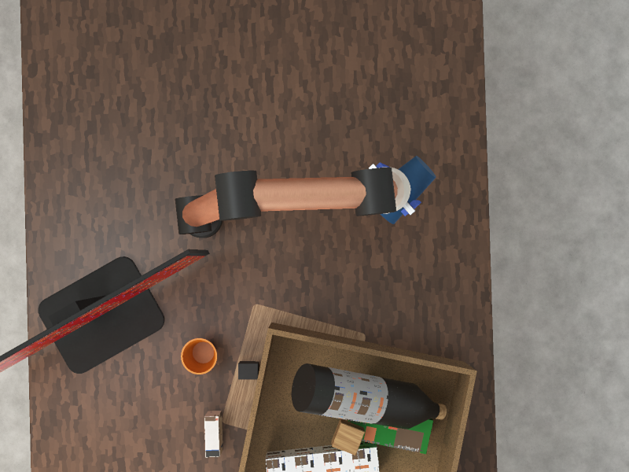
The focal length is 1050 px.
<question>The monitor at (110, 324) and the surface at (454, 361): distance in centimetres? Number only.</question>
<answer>70</answer>
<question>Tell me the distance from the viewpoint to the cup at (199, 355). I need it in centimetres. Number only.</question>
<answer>213</answer>
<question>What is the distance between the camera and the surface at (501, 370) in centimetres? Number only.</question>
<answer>292</answer>
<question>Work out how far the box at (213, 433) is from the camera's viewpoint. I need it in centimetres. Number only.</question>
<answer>206</answer>
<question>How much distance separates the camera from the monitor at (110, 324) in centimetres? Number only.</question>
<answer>212</answer>
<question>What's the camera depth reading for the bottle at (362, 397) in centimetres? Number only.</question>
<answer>190</answer>
